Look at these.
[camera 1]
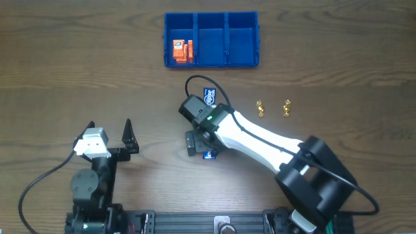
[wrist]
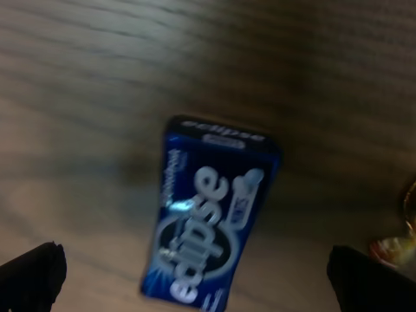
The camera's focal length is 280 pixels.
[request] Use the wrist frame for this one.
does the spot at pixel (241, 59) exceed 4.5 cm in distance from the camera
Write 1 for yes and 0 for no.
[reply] 1
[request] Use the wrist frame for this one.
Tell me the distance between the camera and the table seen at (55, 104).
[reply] Estimated at 11.3 cm.
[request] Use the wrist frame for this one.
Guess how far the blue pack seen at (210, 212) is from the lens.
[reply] Roughly 10.3 cm from the viewpoint.
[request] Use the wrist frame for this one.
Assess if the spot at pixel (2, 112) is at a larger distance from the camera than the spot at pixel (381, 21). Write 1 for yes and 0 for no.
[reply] 1
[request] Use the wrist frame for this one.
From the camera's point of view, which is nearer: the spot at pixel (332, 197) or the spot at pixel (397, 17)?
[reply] I'd say the spot at pixel (397, 17).
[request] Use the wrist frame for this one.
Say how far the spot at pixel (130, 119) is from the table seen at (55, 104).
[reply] My estimate is 3.1 cm.
